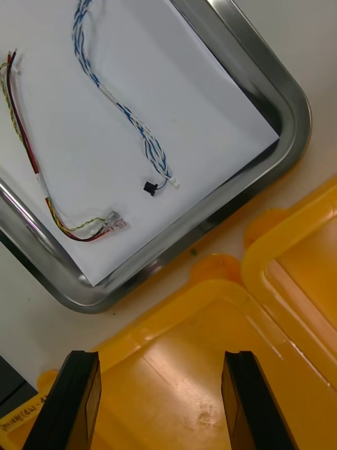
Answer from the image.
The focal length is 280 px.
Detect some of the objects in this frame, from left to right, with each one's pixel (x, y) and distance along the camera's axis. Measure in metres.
- white paper sheet: [93, 162], 0.244 m
- red black yellow cable: [117, 222], 0.255 m
- blue white wire harness: [153, 151], 0.231 m
- yellow plastic bin: [161, 374], 0.299 m
- metal tray: [220, 24], 0.174 m
- yellow plastic bin: [289, 264], 0.237 m

